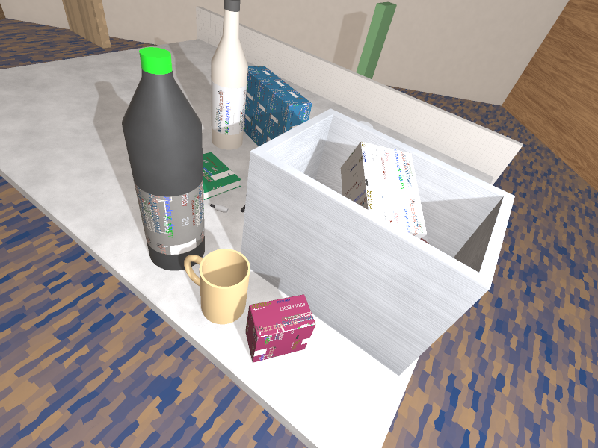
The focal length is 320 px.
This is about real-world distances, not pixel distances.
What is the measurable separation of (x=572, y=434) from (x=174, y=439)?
137.9 centimetres

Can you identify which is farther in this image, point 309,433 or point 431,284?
point 309,433

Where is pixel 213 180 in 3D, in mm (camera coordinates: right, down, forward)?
(-175, -89, 660)

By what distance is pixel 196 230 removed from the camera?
1.573 ft

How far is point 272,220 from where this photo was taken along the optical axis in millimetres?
443

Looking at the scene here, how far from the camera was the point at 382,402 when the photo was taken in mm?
429

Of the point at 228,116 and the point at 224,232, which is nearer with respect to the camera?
the point at 224,232

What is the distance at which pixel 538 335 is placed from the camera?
1455 millimetres

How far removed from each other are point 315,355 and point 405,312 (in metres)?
0.15

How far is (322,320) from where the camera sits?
0.50m

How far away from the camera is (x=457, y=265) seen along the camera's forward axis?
32.2cm

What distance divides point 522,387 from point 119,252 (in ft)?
4.93

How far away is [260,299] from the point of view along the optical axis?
1.657ft

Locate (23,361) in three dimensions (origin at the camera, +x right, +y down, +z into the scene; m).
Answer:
(-0.862, 0.431, 1.010)

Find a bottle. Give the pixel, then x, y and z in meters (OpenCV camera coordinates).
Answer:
[229, 83], at (-0.145, -0.292, 0.670)

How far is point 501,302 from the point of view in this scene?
1558 millimetres

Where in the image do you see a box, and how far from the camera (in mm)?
(271, 106), 711 mm

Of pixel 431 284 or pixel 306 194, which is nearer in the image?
pixel 431 284

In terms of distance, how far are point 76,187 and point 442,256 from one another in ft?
2.07
